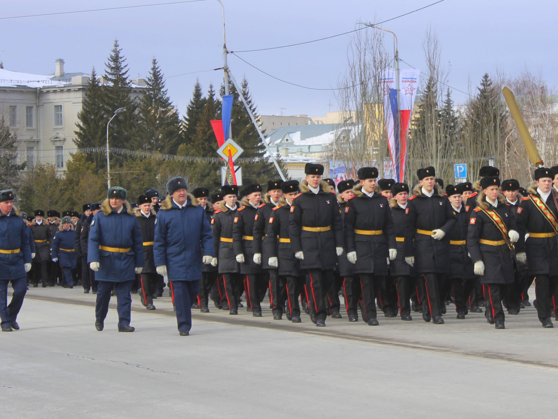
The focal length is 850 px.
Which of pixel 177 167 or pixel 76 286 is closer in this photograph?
pixel 76 286

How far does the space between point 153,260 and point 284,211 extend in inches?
117

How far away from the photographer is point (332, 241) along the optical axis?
11.8 m

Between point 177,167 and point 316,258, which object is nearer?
point 316,258

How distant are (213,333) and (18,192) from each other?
50.9m

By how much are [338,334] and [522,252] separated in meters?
2.75

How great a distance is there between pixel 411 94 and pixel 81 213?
1458 cm

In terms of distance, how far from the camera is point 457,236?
1229 centimetres

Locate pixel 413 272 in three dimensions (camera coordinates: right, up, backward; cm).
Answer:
(194, -92, -1216)

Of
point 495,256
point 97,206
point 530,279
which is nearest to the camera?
point 495,256

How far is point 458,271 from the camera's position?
12.1 m

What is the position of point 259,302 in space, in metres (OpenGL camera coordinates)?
(-0.32, -1.50, -13.63)

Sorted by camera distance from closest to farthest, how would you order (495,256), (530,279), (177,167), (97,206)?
(495,256) < (530,279) < (97,206) < (177,167)

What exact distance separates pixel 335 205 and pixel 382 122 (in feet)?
77.6

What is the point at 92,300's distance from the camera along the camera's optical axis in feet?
58.4

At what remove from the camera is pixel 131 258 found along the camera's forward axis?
1168 cm

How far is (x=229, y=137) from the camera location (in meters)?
25.1

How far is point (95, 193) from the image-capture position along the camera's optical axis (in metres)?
56.5

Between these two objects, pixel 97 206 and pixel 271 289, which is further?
pixel 97 206

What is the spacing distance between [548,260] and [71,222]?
15.3m

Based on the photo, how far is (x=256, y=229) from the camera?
495 inches

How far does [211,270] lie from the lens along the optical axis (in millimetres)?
14760

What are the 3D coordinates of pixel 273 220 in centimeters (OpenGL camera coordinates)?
(-8, -16, -1243)
